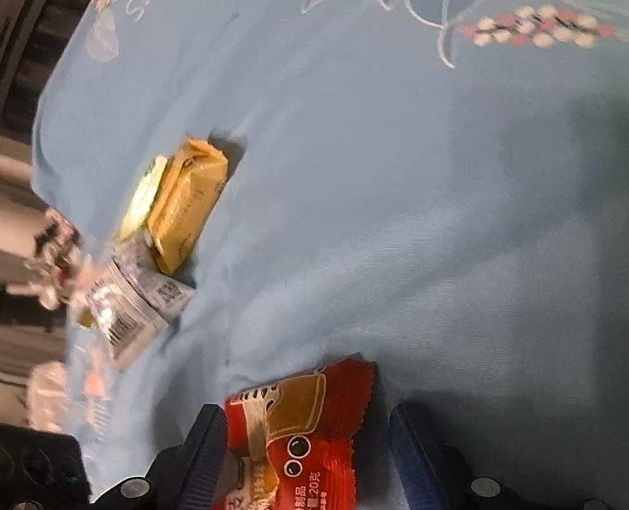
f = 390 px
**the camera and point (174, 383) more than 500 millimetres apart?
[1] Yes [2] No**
2

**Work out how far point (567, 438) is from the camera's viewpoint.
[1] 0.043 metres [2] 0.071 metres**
2

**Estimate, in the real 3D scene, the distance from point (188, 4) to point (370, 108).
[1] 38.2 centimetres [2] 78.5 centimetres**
1

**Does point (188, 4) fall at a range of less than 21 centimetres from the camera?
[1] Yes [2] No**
2

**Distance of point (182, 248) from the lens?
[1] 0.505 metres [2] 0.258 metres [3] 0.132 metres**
2

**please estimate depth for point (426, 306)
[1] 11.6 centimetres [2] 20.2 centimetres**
1

